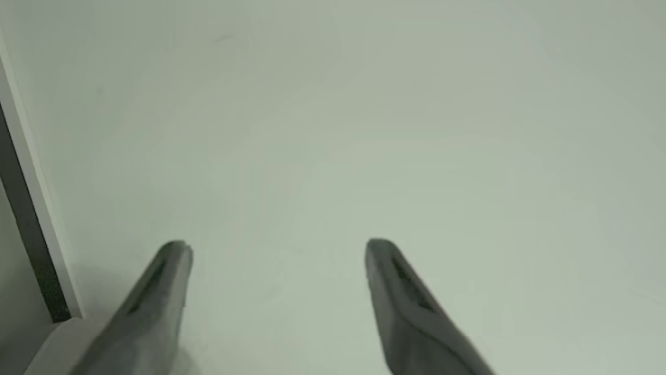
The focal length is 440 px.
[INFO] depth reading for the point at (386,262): 0.099 m.
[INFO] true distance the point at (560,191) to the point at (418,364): 0.677 m.
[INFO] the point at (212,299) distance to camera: 0.775 m.
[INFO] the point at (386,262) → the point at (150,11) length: 0.555 m.
